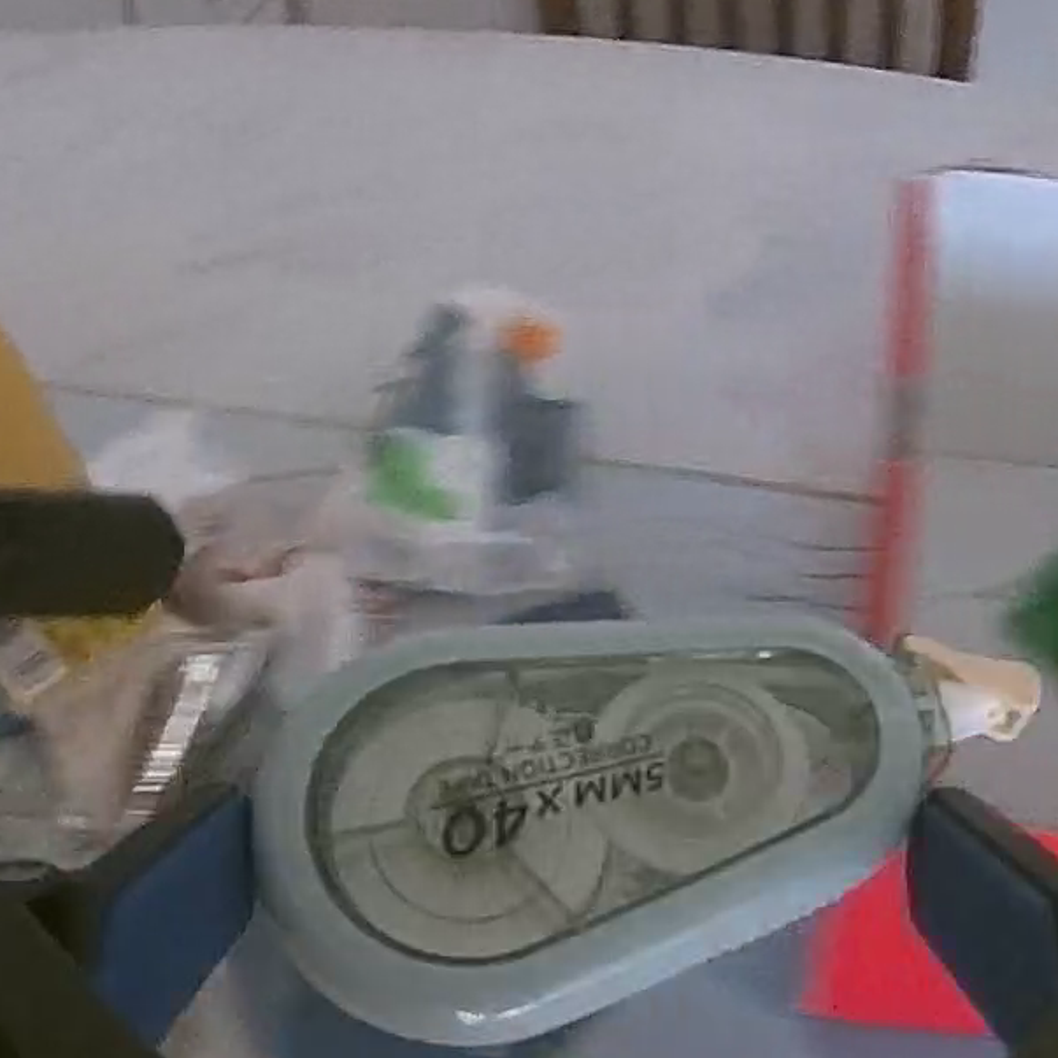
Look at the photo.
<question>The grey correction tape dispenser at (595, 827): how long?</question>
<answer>7.0 cm.</answer>
